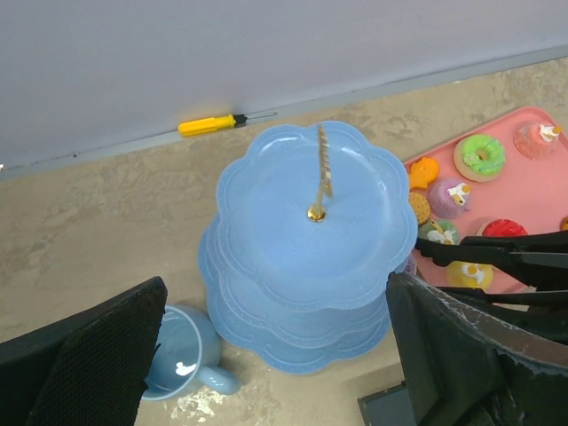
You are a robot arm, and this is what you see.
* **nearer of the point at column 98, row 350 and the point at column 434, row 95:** the point at column 98, row 350
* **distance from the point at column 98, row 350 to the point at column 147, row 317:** 3.1 centimeters
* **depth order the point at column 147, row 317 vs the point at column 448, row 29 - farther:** the point at column 448, row 29
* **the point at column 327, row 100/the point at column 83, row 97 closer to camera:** the point at column 83, row 97
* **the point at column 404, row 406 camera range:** 40.4 centimeters
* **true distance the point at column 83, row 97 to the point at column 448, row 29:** 50.1 centimeters
